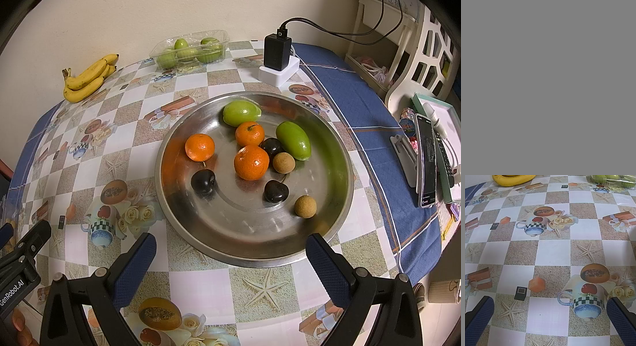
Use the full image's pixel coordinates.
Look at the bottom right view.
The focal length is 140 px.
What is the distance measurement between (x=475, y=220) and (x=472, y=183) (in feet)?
1.129

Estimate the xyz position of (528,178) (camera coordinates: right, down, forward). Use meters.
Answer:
(-0.079, -0.290, 0.415)

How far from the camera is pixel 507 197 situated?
1.266ft

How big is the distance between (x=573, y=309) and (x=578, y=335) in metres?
0.042

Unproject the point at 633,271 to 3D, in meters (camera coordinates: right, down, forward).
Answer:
(0.155, 0.022, 0.219)

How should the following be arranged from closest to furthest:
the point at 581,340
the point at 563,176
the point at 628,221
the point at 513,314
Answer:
the point at 581,340, the point at 513,314, the point at 628,221, the point at 563,176

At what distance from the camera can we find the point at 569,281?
0.749 feet

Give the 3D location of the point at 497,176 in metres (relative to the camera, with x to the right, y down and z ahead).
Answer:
(-0.197, -0.312, 0.408)

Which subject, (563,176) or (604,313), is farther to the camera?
(563,176)

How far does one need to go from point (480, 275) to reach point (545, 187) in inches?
12.54

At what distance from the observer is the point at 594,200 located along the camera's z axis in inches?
12.90

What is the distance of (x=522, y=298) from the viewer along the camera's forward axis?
0.222m

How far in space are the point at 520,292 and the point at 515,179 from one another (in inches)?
15.54

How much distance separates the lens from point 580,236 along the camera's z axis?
0.902ft

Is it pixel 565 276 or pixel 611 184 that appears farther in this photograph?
pixel 611 184

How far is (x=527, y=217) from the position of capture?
323 mm

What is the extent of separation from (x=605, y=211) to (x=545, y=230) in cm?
16.0

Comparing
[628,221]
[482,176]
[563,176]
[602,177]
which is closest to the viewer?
[628,221]

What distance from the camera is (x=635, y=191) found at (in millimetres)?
343

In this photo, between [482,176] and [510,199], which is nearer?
[510,199]

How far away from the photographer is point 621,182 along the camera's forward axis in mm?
337

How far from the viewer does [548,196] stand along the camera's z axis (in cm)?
35.8

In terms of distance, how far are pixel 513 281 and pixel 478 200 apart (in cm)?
37.6
